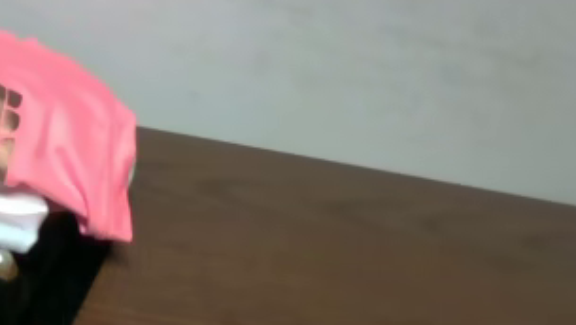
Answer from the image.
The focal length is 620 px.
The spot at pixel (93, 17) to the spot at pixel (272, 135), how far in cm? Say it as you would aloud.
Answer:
Twenty-one centimetres
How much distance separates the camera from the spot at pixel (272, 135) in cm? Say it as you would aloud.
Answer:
Sixty-four centimetres
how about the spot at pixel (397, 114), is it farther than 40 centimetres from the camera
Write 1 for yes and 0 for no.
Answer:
1
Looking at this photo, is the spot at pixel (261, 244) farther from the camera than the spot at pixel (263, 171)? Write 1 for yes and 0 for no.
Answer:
0
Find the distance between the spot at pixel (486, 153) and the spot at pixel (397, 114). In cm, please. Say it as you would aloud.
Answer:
Eleven centimetres
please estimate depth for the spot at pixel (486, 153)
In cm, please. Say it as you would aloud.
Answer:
Sixty-eight centimetres
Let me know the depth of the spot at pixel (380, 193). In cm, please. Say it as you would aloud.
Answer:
Sixty-two centimetres
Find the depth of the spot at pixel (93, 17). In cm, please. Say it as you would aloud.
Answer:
Fifty-six centimetres
